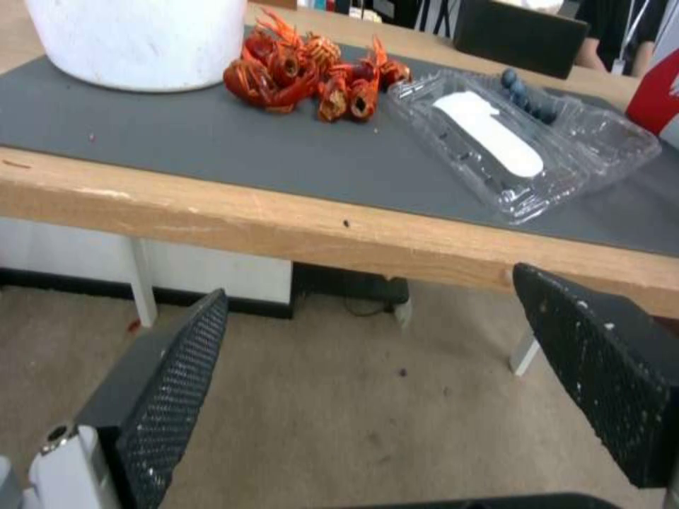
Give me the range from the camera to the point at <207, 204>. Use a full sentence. In this image, the depth of the point at <207, 204> is roughly 0.226 m.
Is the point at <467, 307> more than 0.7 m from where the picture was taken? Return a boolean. True
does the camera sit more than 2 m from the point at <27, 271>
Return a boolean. False
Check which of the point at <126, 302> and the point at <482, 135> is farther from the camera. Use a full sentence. Between the point at <482, 135> and the point at <126, 302>, the one that lies farther from the camera is the point at <126, 302>.
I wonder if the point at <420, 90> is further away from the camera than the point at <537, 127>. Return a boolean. True
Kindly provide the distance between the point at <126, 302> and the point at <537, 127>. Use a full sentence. Measured point to point, the point at <126, 302> and the point at <537, 127> are 1.233 m apart.
